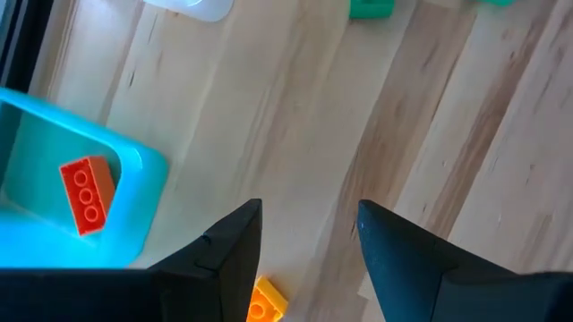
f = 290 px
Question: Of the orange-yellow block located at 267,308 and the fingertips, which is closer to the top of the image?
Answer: The fingertips.

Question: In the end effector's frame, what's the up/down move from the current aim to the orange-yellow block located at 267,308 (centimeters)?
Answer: Down 12.6 cm.

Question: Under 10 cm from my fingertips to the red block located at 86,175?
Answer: No.

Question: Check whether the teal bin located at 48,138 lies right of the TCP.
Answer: No.

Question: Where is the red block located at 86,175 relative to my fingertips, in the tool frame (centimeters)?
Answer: Left 18.4 cm / down 3.8 cm / forward 13.1 cm.

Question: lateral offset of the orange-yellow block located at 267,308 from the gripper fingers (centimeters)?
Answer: Left 2.7 cm.

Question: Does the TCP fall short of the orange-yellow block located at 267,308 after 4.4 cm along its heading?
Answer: Yes.

